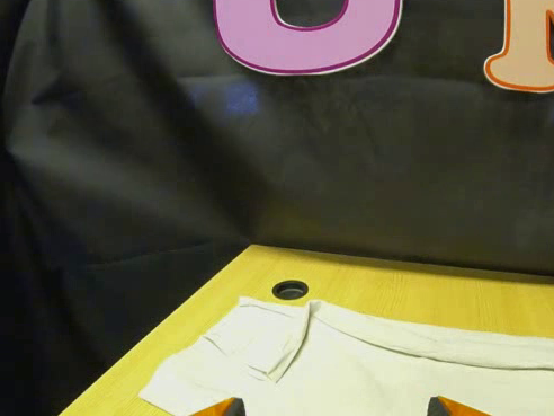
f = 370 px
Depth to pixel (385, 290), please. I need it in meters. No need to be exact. 0.49 m
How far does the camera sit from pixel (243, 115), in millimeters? 516 mm
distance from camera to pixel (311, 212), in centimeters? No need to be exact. 56 cm
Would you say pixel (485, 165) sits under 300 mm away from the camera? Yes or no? no
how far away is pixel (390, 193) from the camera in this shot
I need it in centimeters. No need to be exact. 49 cm
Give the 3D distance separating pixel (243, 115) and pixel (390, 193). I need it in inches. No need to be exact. 10 in
